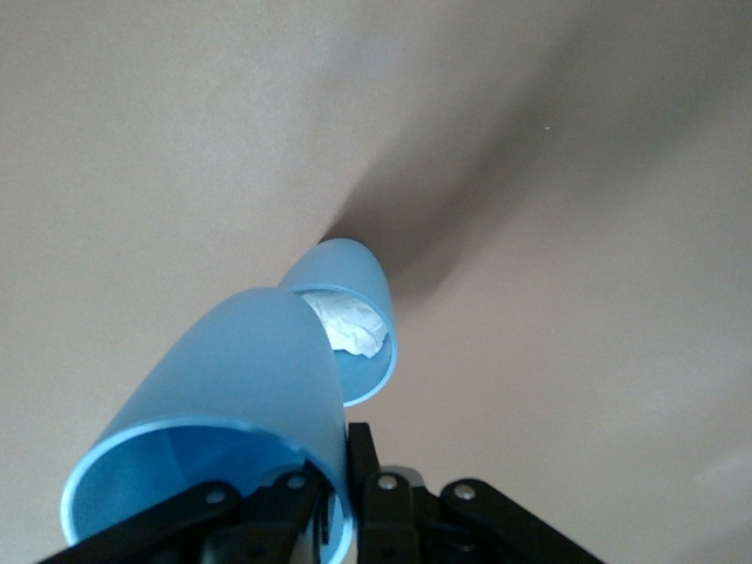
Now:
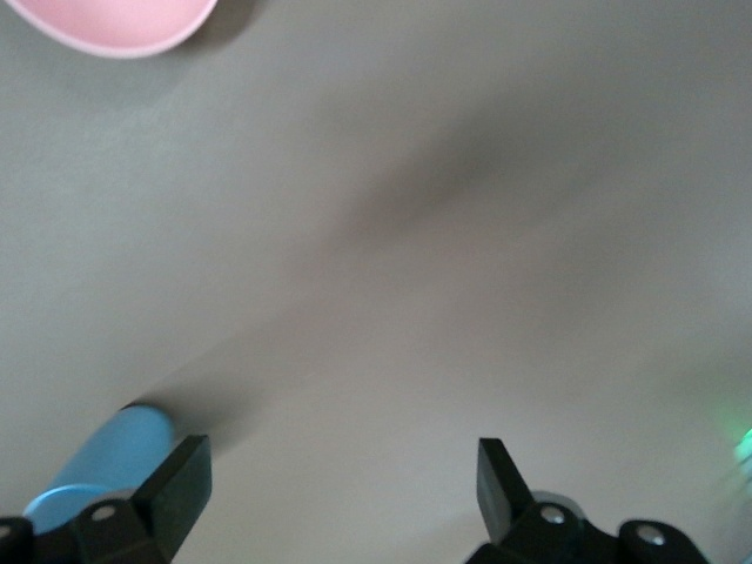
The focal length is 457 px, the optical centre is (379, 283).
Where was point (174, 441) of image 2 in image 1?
[385, 281]
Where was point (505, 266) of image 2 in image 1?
out of view
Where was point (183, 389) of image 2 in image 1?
[379, 199]
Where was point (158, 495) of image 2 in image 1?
on the gripper
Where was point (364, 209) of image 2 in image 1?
out of view
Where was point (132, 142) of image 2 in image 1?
out of view
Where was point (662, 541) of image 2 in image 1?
on the gripper
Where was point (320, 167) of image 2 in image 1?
out of view
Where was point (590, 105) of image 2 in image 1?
out of view
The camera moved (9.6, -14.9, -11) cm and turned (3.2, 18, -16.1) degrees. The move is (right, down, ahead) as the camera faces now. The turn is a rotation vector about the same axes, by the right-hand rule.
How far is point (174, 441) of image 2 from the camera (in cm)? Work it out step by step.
Same point in image 1: (385, 281)
Lens distortion: small
With the camera's turn undone = (385, 281) rotated by (-3.2, -18, 16.1) degrees = (236, 288)
Disparity in y = 288 − 441 = -153 px
Pixels from centre = 288 − 283 = 5 px
Depth = (focal length × move down − pixels from centre × move ahead) / disparity = (457 × (-14.9) − 5 × (-11)) / (-153) = (-6809.3 − (-55)) / (-153) = -6754.3 / (-153) = 44.1 cm
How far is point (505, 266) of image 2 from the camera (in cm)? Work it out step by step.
Same point in image 1: out of view, so can't triangulate
Depth by eye ≈ 40.6 cm
